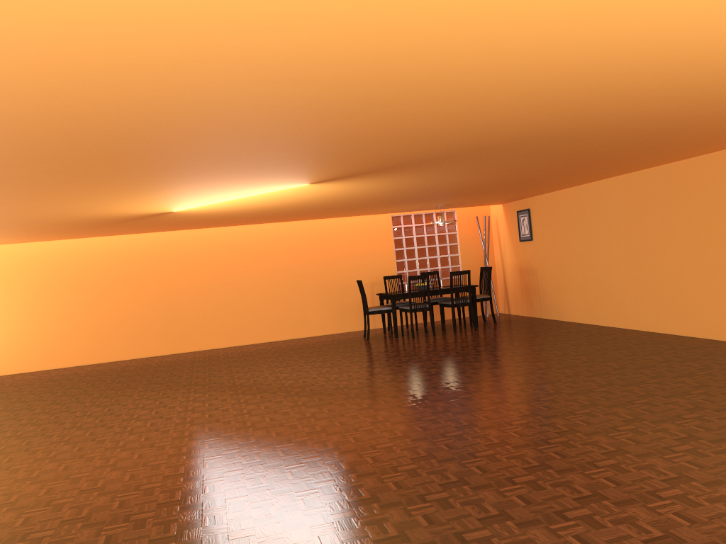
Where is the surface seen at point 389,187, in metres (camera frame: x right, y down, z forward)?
(0.25, -0.79, 5.88)

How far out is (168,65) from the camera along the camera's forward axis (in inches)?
77.0

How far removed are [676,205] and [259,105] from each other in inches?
198

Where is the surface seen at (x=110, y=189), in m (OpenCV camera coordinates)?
(-1.74, -0.57, 4.34)

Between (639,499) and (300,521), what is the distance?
137 cm

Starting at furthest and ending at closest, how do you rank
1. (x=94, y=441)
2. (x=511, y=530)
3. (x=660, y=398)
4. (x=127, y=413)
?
(x=127, y=413) > (x=94, y=441) > (x=660, y=398) > (x=511, y=530)

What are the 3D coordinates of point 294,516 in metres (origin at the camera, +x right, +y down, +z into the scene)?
(-0.29, 1.04, 2.67)

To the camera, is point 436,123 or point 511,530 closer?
point 511,530

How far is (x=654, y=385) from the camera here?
14.2ft

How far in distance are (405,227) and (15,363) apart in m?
5.83

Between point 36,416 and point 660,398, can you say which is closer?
point 660,398

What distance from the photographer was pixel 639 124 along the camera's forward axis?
3825 mm

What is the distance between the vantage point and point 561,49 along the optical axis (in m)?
2.18

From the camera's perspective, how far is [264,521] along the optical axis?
2642mm

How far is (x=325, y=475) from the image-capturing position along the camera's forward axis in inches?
124

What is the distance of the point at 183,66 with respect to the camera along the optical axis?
1980 mm

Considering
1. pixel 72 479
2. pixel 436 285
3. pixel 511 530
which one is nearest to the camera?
pixel 511 530

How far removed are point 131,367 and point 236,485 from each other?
5.30m

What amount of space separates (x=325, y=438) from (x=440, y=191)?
11.9ft

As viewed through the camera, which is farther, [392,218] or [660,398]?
[392,218]

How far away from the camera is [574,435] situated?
3.39 m

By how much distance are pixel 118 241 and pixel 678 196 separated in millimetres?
7017

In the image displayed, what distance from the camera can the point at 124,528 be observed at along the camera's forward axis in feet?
8.90
